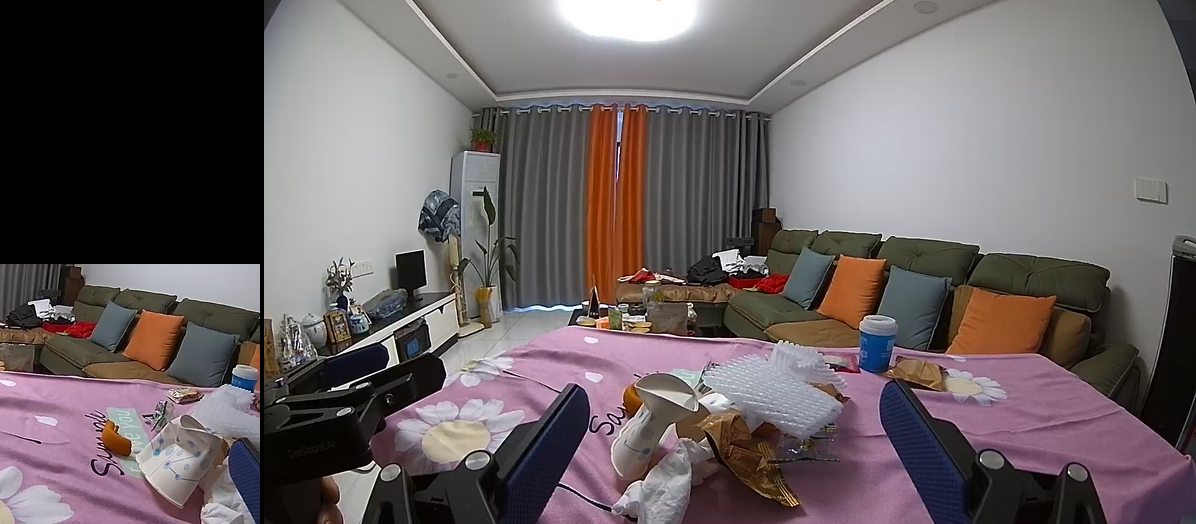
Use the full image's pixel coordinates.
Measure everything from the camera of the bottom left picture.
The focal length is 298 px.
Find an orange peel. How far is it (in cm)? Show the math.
Location: (117, 440)
Endpoints: (103, 428), (127, 456)
Size in the image = √((127 − 103)² + (456 − 428)²) = 37 px
Actual size ≈ 4.5 cm
Depth = focal length × actual size ÷ size in the image = 298 × 4.5 ÷ 37 = 36.2 cm
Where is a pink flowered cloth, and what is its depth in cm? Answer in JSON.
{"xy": [20, 433], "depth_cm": 34.4}
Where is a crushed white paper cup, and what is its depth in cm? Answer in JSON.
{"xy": [177, 469], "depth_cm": 25.1}
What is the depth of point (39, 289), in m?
3.91
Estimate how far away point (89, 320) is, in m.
2.98
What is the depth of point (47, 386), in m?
0.52
